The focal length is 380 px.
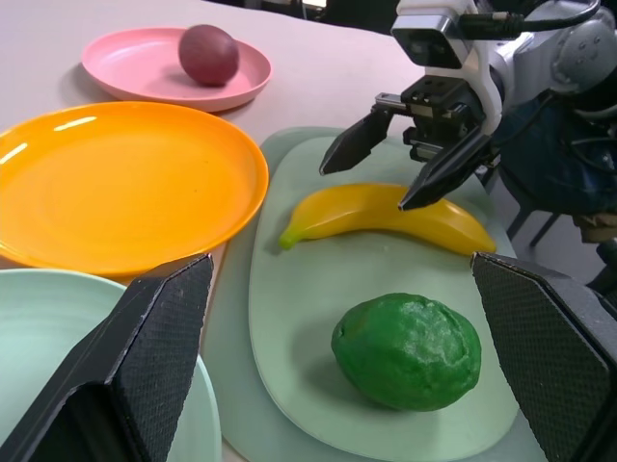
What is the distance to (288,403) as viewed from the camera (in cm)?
18.4

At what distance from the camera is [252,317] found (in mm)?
215

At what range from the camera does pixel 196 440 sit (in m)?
0.161

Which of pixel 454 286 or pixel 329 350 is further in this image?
pixel 454 286

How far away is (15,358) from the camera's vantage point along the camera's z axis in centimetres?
17.8

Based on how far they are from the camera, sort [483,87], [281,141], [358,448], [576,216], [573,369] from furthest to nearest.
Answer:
[576,216], [281,141], [483,87], [358,448], [573,369]

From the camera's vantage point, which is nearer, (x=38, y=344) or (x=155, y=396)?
(x=155, y=396)

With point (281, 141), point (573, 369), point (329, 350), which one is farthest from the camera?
point (281, 141)

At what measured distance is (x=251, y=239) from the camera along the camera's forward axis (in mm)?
261

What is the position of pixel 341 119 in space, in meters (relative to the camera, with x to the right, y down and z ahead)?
(0.037, -0.125, 0.416)

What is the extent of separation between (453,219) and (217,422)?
0.201 m

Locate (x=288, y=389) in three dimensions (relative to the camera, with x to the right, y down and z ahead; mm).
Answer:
(-10, 78, 189)

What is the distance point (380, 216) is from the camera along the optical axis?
0.894 feet

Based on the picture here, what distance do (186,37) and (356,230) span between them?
10.87 inches

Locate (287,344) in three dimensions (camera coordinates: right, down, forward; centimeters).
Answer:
(-1.1, 6.0, 20.6)

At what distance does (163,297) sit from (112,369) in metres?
0.018

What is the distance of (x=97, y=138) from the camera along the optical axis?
312 millimetres

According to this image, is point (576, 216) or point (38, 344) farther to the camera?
point (576, 216)

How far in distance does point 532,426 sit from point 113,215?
10.18 inches

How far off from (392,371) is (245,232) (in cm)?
14.2

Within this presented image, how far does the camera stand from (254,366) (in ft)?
0.642

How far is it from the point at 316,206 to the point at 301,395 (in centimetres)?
12.5

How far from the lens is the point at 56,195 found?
0.260m
